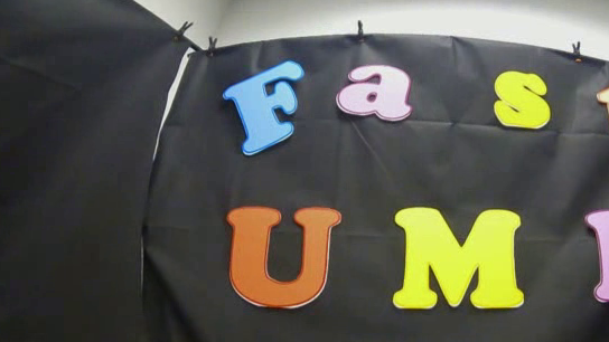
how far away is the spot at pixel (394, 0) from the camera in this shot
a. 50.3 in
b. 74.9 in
a
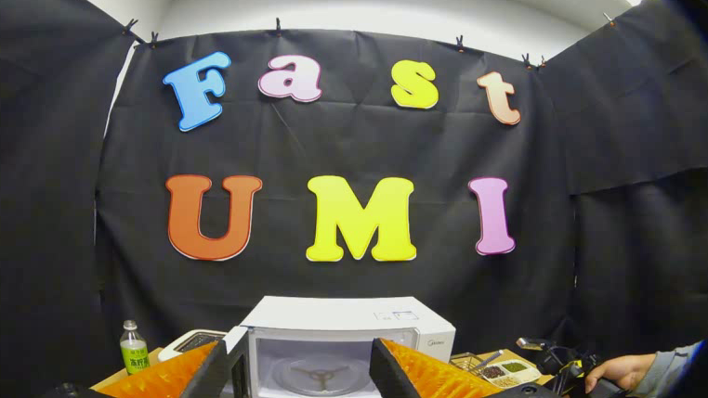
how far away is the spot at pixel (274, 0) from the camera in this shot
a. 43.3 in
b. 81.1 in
a
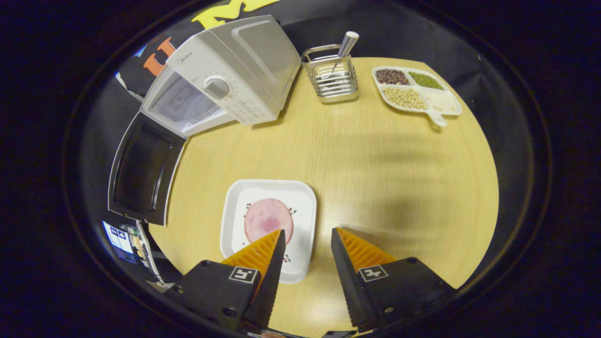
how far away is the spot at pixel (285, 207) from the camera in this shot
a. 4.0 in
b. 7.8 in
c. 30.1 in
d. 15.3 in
b
